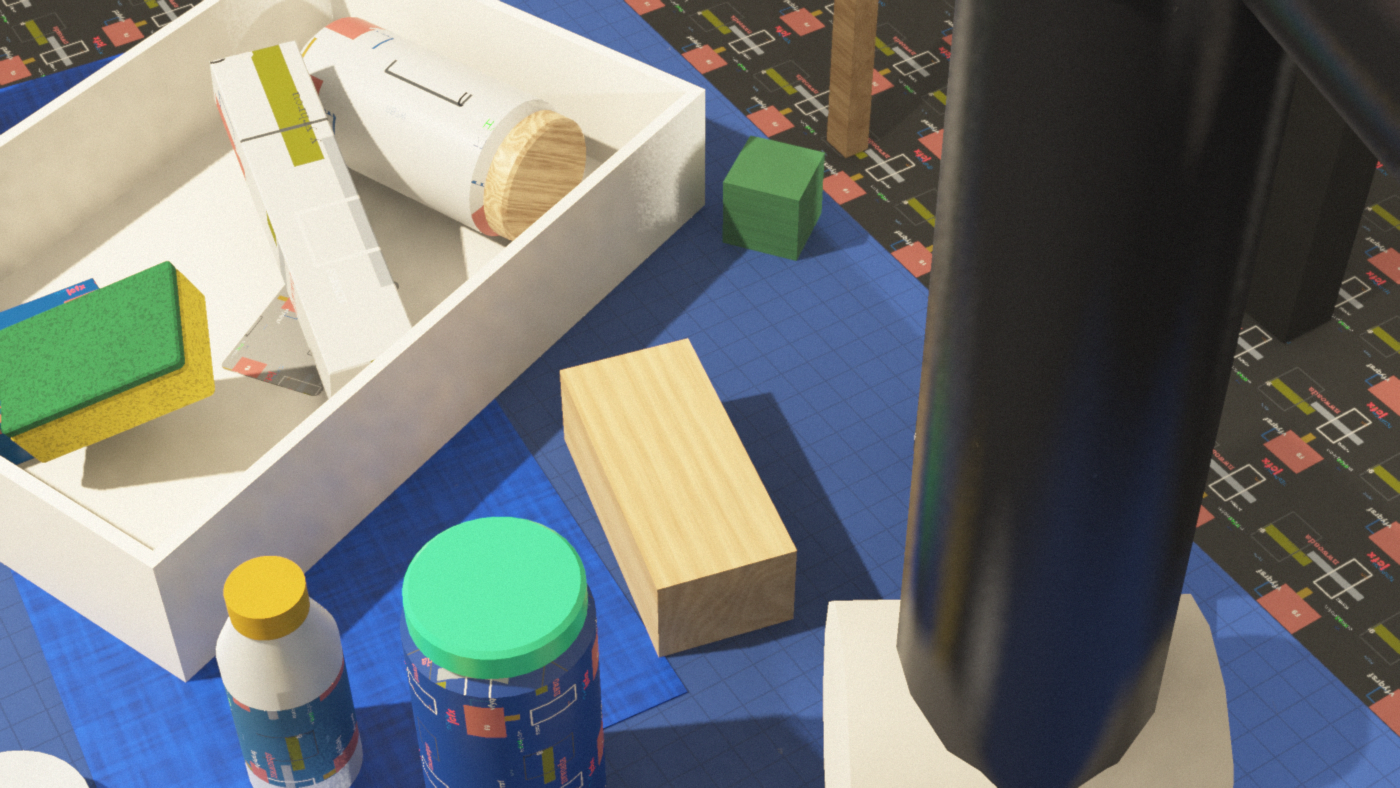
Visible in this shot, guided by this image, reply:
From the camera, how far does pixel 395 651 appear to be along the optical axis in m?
0.89

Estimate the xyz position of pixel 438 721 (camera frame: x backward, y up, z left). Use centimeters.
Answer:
(-73.8, -11.7, 9.3)

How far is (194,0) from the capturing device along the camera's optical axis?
2.83 meters

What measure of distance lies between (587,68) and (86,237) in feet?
0.89

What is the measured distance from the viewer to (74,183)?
41.75 inches

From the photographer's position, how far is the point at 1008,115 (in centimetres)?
46.0

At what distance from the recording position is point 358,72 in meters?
1.05

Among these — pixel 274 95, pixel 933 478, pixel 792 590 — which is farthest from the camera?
pixel 274 95

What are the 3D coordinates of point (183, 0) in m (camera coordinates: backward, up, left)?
(-2.831, 0.537, 0.705)

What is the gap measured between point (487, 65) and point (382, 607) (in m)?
0.35

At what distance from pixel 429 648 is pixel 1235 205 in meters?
0.35

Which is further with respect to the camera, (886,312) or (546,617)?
(886,312)

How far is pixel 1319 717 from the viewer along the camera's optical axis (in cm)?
86.3

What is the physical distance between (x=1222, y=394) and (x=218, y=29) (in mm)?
724

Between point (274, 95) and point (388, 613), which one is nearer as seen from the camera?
point (388, 613)

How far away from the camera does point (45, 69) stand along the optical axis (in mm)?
2722

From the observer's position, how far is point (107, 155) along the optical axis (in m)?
1.07
